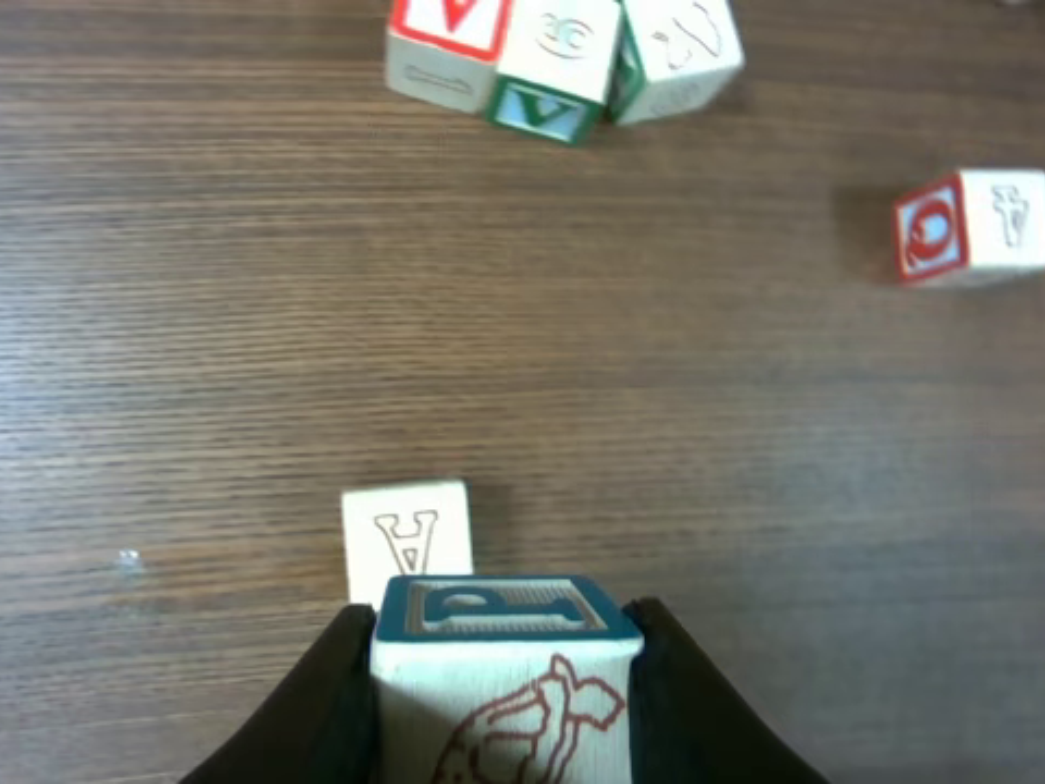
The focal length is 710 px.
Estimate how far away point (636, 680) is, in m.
0.08
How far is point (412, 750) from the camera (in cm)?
7.7
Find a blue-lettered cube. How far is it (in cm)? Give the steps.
Pixel: (503, 652)
Edges: (377, 680), (628, 680)
Apparent size = 628 - 377 = 251 px
Actual size ≈ 2.8 cm
Depth = focal length · actual size / apparent size = 710 · 2.8 / 251 = 7.9 cm
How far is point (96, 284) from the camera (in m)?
0.19
